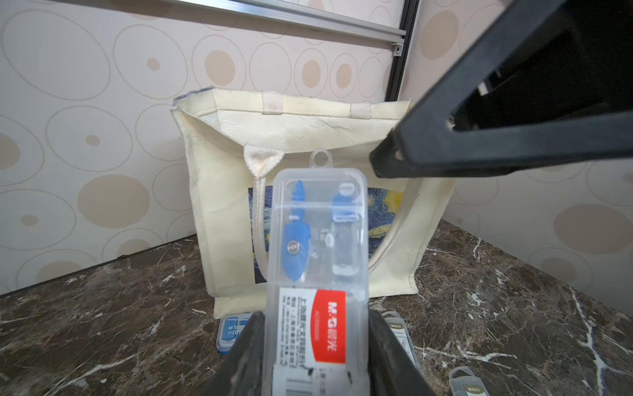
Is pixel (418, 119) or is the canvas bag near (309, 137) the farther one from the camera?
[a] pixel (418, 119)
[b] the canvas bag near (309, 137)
[b]
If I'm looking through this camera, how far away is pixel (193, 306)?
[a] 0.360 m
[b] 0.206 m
[a]
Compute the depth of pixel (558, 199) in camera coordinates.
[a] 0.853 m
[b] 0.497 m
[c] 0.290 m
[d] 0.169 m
[b]
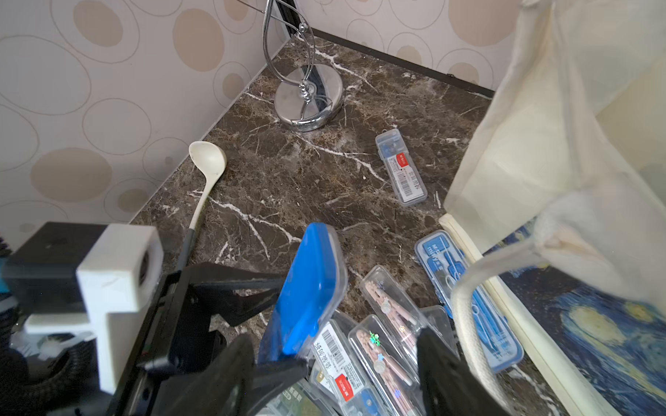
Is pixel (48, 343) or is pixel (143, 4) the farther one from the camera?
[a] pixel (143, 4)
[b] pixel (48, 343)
[a]
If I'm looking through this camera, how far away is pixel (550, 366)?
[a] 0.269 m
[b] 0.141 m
[a]
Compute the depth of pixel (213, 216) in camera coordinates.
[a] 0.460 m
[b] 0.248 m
[a]
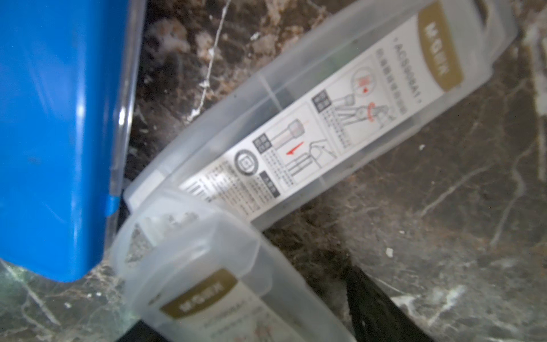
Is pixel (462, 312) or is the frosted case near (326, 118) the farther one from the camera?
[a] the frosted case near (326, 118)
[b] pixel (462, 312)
[b]
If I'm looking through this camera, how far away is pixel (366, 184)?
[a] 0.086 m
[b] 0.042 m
[a]
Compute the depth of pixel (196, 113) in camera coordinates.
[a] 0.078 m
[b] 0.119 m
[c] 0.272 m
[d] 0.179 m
[a]
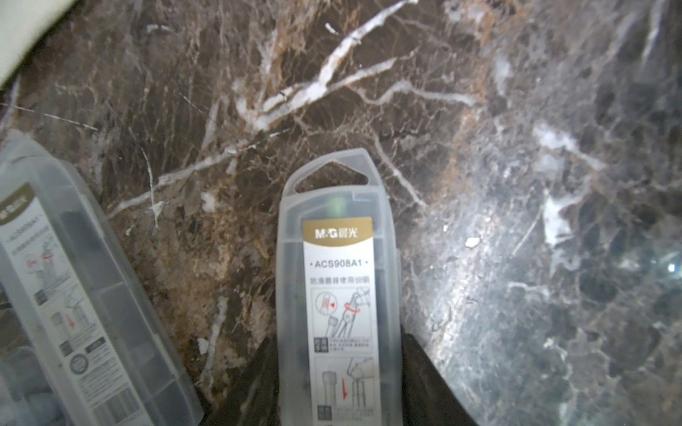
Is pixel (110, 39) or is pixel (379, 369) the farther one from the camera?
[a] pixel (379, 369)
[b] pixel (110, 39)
[b]
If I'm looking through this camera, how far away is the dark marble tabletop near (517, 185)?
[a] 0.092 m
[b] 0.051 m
[a]
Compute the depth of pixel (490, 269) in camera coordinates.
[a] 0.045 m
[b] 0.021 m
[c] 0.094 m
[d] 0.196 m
[c]
